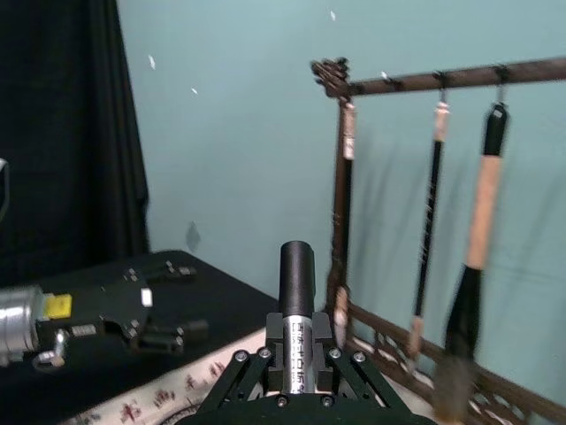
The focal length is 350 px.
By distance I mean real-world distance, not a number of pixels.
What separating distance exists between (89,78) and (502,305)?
97.2 cm

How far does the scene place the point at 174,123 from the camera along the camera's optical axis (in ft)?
2.61

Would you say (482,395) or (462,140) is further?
(462,140)

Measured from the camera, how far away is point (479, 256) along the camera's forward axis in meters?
0.25

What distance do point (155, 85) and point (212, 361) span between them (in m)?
0.66

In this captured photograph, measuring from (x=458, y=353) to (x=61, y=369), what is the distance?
1.482ft

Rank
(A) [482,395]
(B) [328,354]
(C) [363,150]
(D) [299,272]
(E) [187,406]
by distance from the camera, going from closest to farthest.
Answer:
(B) [328,354], (D) [299,272], (A) [482,395], (E) [187,406], (C) [363,150]

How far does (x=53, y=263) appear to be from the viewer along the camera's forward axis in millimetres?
858

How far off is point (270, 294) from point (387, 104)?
1.282ft

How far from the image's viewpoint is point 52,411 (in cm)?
36.9

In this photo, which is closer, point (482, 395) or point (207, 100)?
point (482, 395)

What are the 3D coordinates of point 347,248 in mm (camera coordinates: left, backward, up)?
(-69, -363, -37)

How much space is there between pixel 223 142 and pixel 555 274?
548mm

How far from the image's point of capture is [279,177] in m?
0.59

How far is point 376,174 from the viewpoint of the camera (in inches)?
17.80

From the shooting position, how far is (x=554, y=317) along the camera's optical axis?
336 millimetres

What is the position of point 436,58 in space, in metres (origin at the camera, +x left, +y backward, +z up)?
(-0.170, -0.378, 0.168)

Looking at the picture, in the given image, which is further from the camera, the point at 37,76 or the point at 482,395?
the point at 37,76

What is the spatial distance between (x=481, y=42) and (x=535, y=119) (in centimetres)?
9.5

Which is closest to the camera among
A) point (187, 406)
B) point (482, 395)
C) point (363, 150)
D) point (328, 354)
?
point (328, 354)

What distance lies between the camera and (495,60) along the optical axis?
340 mm

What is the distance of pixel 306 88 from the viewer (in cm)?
51.5

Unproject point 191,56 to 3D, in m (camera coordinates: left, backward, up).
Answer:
(0.182, -0.704, 0.318)
